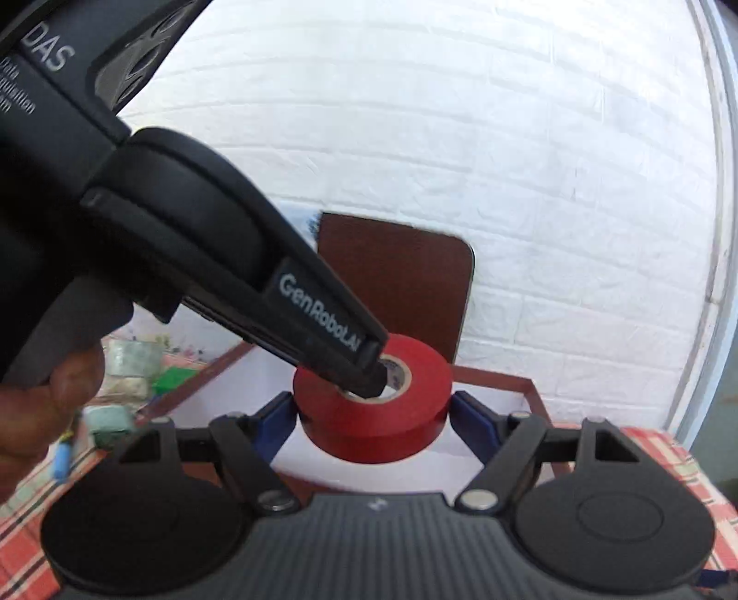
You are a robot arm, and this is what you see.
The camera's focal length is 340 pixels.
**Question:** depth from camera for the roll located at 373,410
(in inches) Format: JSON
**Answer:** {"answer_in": 4.6}

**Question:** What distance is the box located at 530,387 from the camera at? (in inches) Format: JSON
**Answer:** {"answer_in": 12.0}

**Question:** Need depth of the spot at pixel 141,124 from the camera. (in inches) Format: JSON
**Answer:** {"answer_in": 17.8}

